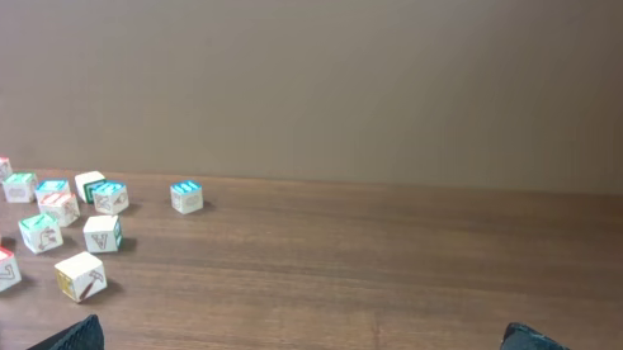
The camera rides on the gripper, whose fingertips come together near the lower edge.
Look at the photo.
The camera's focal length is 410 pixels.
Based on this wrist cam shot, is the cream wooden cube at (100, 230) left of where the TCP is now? yes
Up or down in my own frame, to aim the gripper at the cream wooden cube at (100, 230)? down
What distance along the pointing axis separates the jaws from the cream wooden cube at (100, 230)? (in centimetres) 30.2 cm
